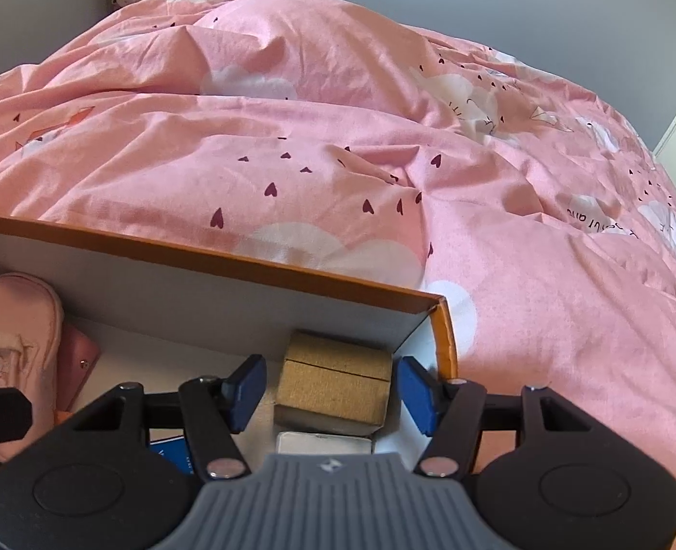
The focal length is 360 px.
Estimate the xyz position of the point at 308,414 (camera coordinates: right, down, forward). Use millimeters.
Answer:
(-15, 71, 177)

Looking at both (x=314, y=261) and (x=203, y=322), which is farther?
(x=314, y=261)

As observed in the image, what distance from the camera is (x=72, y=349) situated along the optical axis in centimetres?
18.7

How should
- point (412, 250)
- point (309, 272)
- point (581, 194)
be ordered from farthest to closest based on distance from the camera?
1. point (581, 194)
2. point (412, 250)
3. point (309, 272)

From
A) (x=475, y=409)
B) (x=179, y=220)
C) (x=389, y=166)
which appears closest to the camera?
(x=475, y=409)

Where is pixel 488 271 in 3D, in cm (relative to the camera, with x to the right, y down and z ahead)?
(10.1, -0.3, 23.1)

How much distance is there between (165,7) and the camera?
0.565 m

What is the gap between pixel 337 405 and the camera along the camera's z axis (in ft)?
0.581

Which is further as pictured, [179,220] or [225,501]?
[179,220]

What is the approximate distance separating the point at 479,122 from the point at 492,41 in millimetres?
1399

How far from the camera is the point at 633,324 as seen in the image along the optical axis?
0.640ft

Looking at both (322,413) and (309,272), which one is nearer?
(309,272)

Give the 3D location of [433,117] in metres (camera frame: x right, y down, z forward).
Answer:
(0.123, -0.202, 0.428)

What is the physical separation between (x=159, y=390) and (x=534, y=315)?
24.4 cm

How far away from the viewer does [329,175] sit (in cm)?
28.3

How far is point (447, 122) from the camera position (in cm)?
43.1

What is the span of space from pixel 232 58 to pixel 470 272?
393 mm

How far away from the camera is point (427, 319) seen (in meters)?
0.169

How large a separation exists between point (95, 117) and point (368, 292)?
0.352 meters

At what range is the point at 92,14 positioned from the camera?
3.673ft

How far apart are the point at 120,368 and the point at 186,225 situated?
0.110 m

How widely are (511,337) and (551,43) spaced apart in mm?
1883

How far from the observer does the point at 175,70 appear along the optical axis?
1.294 feet
